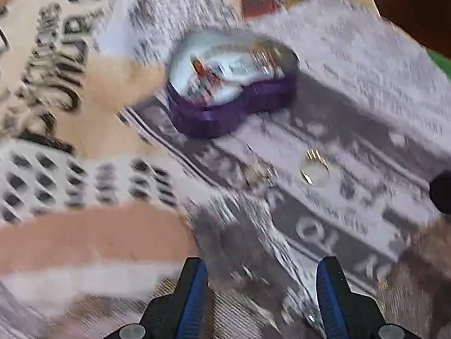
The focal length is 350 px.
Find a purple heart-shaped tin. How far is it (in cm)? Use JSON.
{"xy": [226, 76], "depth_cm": 24.9}
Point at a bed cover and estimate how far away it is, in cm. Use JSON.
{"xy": [31, 196], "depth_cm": 16.0}
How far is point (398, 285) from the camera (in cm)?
17.3
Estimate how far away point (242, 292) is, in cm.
15.8
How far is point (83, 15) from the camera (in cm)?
28.3
